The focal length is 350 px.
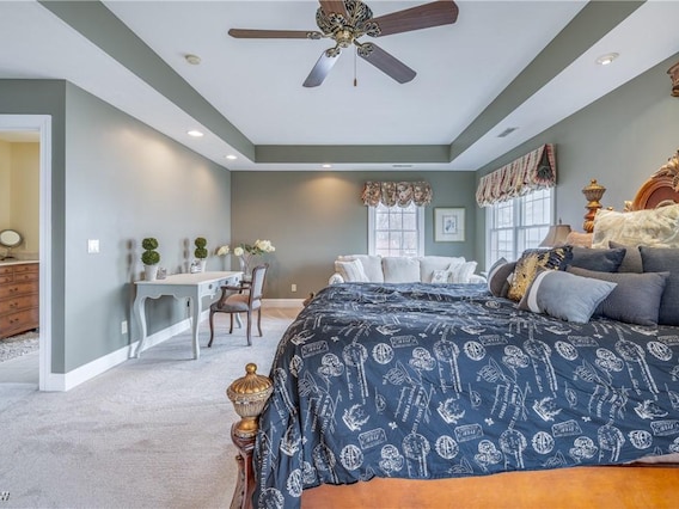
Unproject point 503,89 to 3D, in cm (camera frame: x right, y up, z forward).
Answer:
(165, 167, 361)

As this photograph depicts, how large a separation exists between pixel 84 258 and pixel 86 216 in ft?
1.18

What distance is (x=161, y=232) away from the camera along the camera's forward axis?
13.4 feet

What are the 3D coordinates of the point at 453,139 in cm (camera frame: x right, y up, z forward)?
(173, 176, 543)

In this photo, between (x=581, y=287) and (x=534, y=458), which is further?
(x=581, y=287)

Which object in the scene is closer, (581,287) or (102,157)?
(581,287)

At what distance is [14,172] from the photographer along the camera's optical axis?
463 centimetres

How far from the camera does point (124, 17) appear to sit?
2.37 meters

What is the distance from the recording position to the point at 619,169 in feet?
9.87

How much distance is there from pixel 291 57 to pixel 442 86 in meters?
1.57

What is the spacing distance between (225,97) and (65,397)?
3154 millimetres

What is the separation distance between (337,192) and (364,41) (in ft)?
12.1

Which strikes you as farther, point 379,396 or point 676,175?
point 676,175

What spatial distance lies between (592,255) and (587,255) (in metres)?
0.03

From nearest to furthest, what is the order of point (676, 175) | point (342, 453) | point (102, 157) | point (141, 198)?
point (342, 453) → point (676, 175) → point (102, 157) → point (141, 198)

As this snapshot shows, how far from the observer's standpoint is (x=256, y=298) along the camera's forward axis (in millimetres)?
4187

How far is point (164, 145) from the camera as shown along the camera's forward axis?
162 inches

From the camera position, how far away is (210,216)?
550 centimetres

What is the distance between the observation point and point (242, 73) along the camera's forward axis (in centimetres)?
322

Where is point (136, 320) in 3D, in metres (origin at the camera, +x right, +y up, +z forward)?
(-2.10, -0.69, 3.54)

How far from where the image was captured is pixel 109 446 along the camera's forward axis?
1987 mm

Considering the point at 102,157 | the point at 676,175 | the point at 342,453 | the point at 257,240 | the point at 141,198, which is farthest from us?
the point at 257,240

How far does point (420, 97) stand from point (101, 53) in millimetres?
2921
